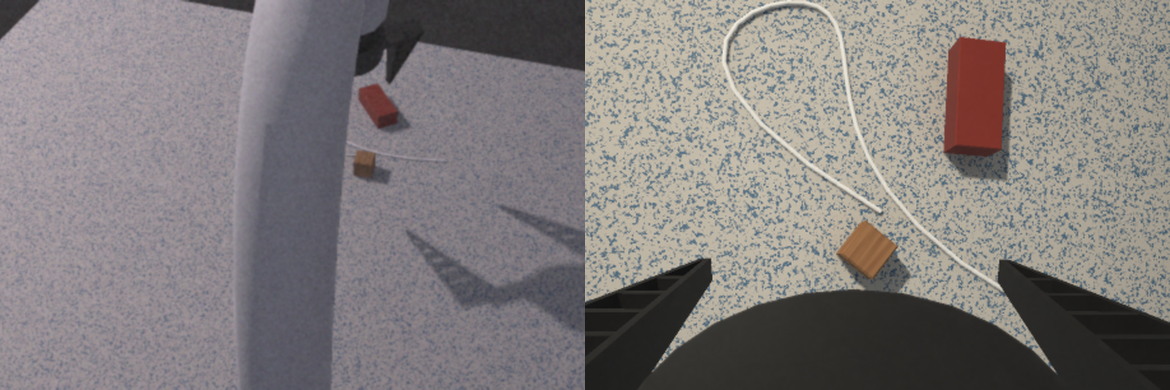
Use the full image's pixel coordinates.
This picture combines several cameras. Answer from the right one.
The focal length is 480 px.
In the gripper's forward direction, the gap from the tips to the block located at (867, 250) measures 11 cm.
